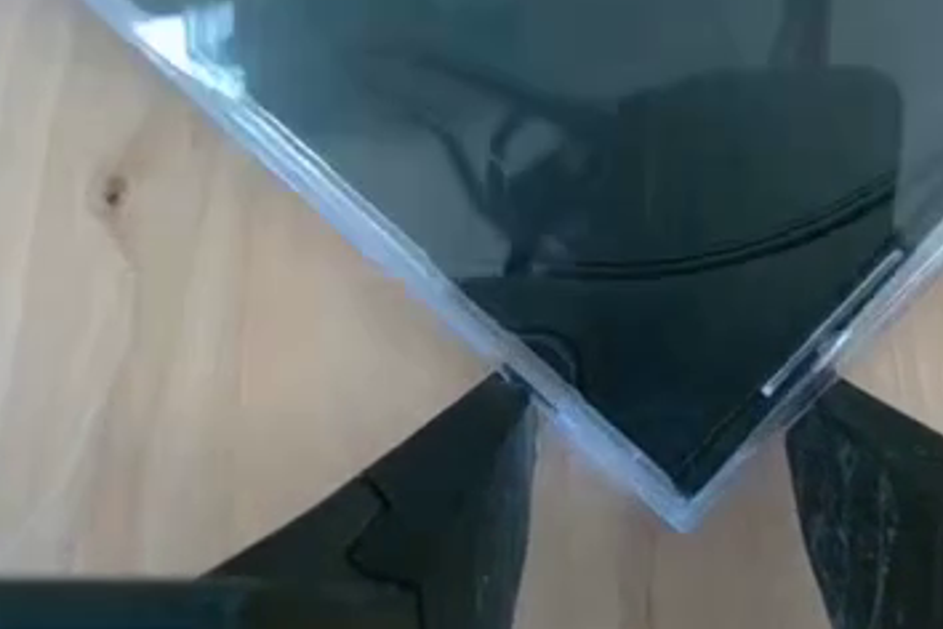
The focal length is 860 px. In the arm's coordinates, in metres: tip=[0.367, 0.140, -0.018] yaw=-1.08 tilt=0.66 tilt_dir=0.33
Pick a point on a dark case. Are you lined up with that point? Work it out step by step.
Dark case: pixel (672, 483)
Where the gripper would land, going straight down: (657, 432)
Error right in the picture ≈ 0.000 m
Error up in the picture ≈ -0.007 m
Picture right, in the arm's axes = (cos(yaw), sin(yaw)) = (cos(-1.08), sin(-1.08)) = (0.471, -0.882)
Picture up, in the arm's axes = (-sin(yaw), cos(yaw)) = (0.882, 0.471)
Move = error right * picture right + error up * picture up = 0.000 * (0.471, -0.882) + (-0.007) * (0.882, 0.471) = (-0.006, -0.003) m
Goal = tip + move = (0.367, 0.140) + (-0.006, -0.003) = (0.361, 0.137) m
Length of the move = sqrt((-0.006)^2 + (-0.003)^2) = 0.007 m
Lined up (within 0.02 m)? 0.007 < 0.02, so yes
